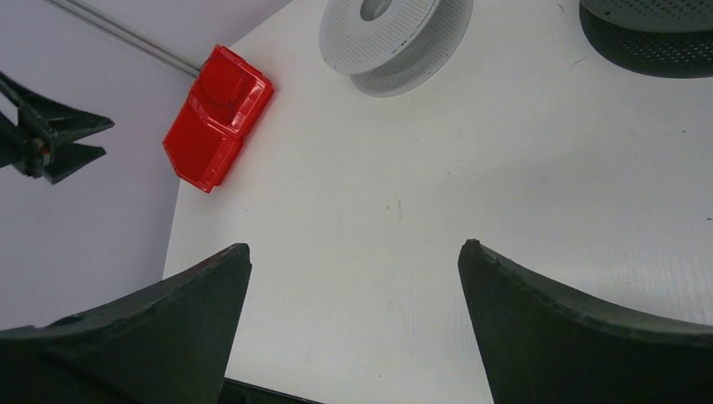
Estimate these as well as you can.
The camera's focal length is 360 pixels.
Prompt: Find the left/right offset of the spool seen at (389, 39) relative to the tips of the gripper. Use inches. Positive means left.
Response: -1.7

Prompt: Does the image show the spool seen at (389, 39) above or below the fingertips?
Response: above

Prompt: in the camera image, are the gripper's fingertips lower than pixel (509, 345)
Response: no

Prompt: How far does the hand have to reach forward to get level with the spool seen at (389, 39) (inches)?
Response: 13.0

